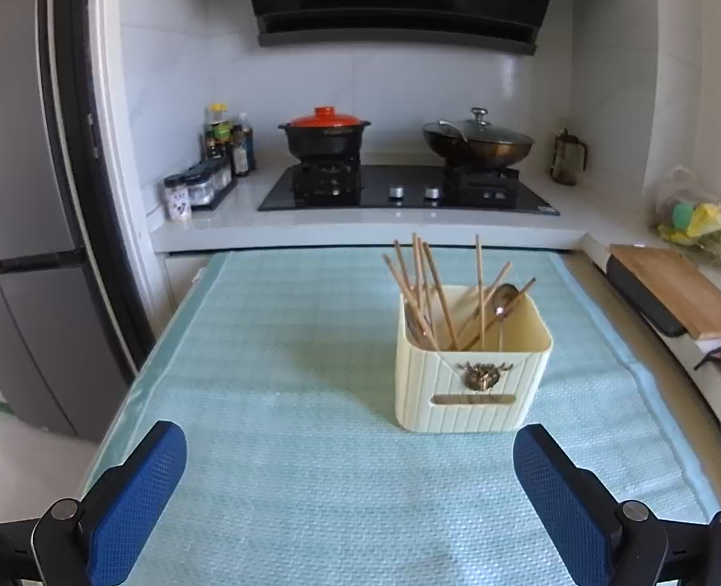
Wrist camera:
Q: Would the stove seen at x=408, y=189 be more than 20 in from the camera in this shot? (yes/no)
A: yes
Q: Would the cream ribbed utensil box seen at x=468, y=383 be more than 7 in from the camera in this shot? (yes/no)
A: yes
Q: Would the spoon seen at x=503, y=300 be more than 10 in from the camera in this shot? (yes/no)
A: yes
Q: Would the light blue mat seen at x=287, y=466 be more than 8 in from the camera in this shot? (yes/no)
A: yes
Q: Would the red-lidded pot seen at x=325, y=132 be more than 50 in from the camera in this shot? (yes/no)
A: no
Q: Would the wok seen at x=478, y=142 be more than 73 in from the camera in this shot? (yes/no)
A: no
